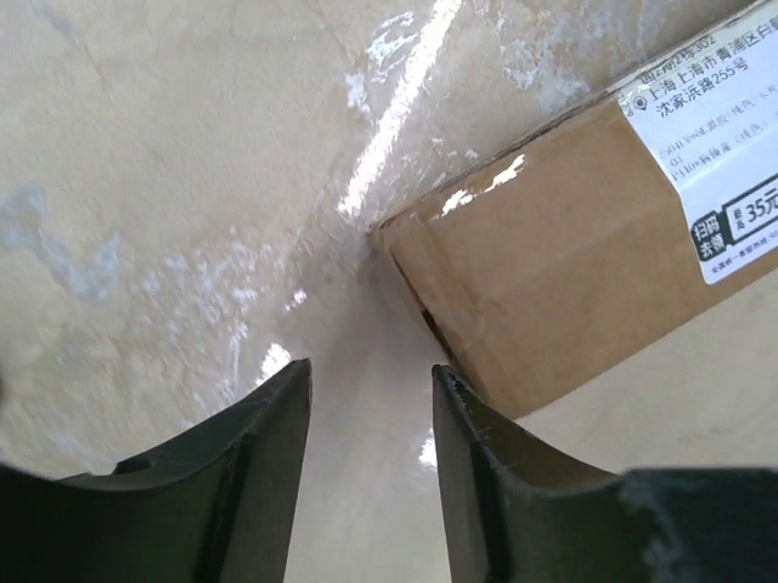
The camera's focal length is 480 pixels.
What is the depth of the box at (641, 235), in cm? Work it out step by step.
Physical size ≈ 7.0 cm
Edge pixels: (569, 112), (691, 318)
Apparent size = sqrt((691 - 569)^2 + (318 - 112)^2) = 239 px
Distance from the camera = focal length * physical size / apparent size = 480 * 7.0 / 239 = 14.1 cm
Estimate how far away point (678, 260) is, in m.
0.133
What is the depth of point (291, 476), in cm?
12.0
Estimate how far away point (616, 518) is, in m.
0.037
